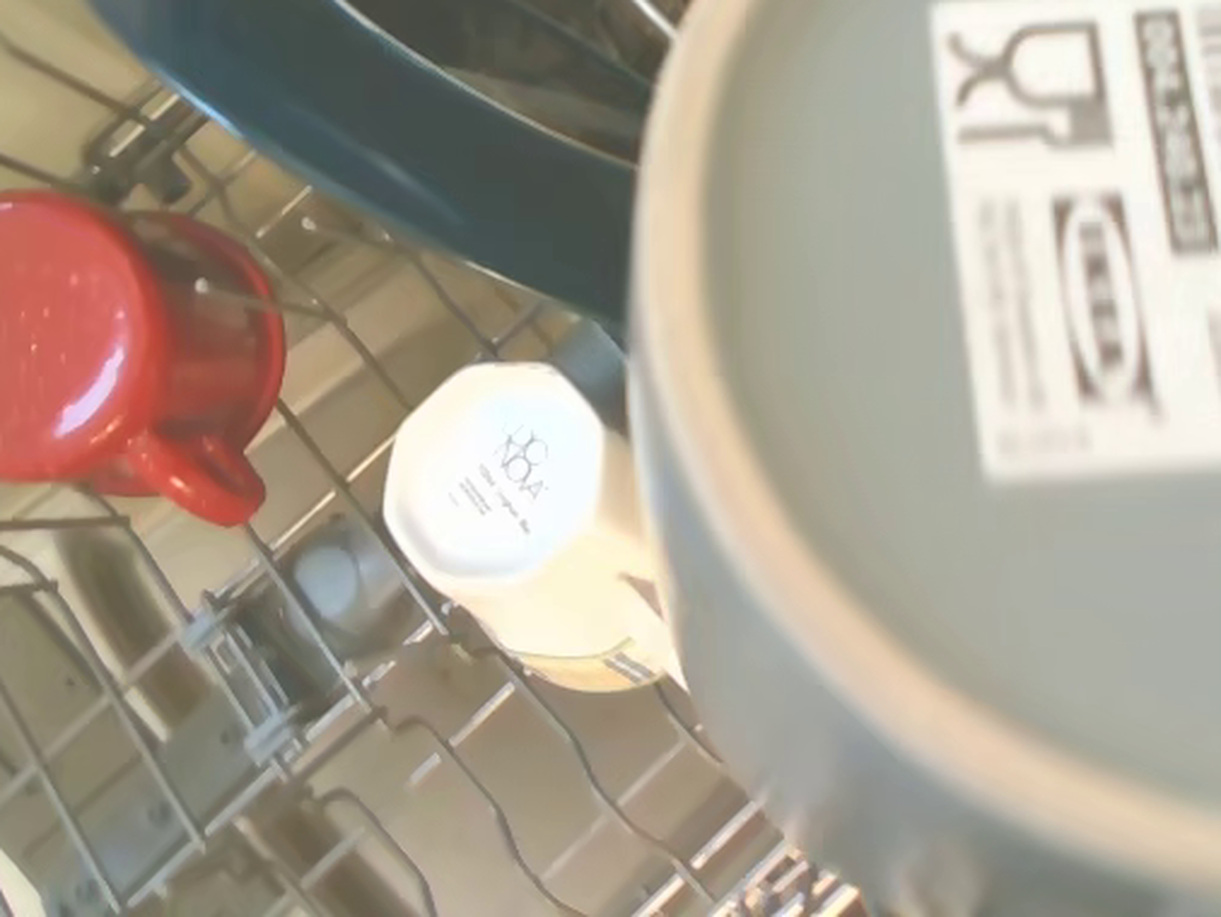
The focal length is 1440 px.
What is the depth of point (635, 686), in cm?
42.6
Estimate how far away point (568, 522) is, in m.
0.355
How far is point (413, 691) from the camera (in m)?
0.473
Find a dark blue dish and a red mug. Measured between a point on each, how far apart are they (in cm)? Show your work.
Dark blue dish: at (389, 78), depth ≈ 31.4 cm
Red mug: at (126, 380), depth ≈ 40.4 cm
Difference in the image plane ≈ 11.7 cm
Depth difference = 40.4 − 31.4 = 9.0 cm
Distance = √(difference in the image plane² + depth difference²) = √(11.7² + 9.0²) = 14.8 cm
